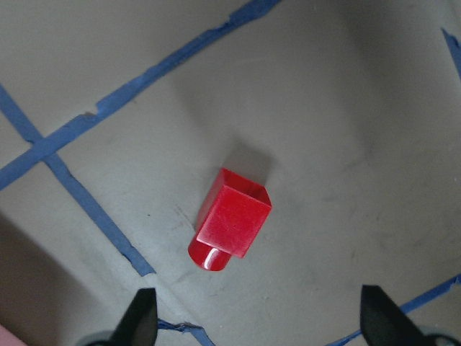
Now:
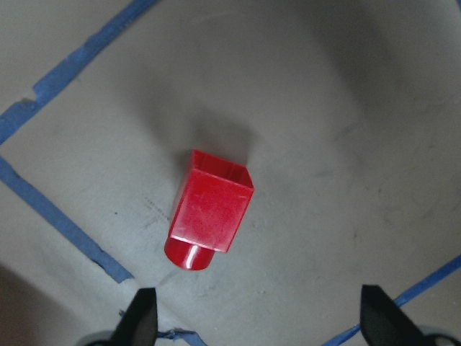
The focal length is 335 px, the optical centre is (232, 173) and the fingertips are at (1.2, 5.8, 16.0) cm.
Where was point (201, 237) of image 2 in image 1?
[222, 243]
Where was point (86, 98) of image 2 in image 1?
[139, 117]
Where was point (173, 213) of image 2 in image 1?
[199, 219]
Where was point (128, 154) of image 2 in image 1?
[166, 166]
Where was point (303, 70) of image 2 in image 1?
[321, 110]
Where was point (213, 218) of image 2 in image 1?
[235, 228]
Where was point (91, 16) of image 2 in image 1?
[153, 52]
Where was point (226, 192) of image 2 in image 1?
[248, 206]
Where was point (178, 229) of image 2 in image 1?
[204, 234]
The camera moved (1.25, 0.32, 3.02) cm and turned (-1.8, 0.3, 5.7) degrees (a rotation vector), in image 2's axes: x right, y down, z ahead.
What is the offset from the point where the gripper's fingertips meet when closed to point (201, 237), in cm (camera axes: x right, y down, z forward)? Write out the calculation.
In image 1: (222, 243)
Lens distortion: small
With the camera's turn undone = (222, 243) rotated by (1.8, -0.3, -5.7) degrees = (227, 233)
Shift in x = 227 - 201 = 26 px
Pixels from centre = 227 - 232 = -5 px
Depth = (focal length · move right - pixels from centre · move ahead) / shift = (335 · 1.25 - (-5) · 3.02) / 26 = (418.75 - (-15.1)) / 26 = 433.85 / 26 = 16.7 cm
Right of the camera = (x - centre x) · depth / focal length = (201 - 232) · 16.7 / 335 = -1.5 cm
Down from the camera = (y - centre y) · depth / focal length = (237 - 173) · 16.7 / 335 = 3.2 cm
From the fingertips = (right, down, depth) - fingertips = (-1.5, 3.2, 16.7) - (1.2, 5.8, 16.0) = (-2.7, -2.6, 0.7) cm
Between the fingers? no
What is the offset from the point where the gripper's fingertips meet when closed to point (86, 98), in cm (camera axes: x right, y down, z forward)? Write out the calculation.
In image 1: (139, 117)
Lens distortion: small
With the camera's turn undone = (139, 117) rotated by (1.8, -0.3, -5.7) degrees = (131, 116)
Shift in x = 131 - 86 = 45 px
Pixels from centre = 131 - 232 = -101 px
Depth = (focal length · move right - pixels from centre · move ahead) / shift = (335 · 1.25 - (-101) · 3.02) / 45 = (418.75 - (-305.02)) / 45 = 723.77 / 45 = 16.1 cm
Right of the camera = (x - centre x) · depth / focal length = (86 - 232) · 16.1 / 335 = -7.0 cm
Down from the camera = (y - centre y) · depth / focal length = (98 - 173) · 16.1 / 335 = -3.6 cm
From the fingertips = (right, down, depth) - fingertips = (-7.0, -3.6, 16.1) - (1.2, 5.8, 16.0) = (-8.2, -9.4, 0.1) cm
Between the fingers? no
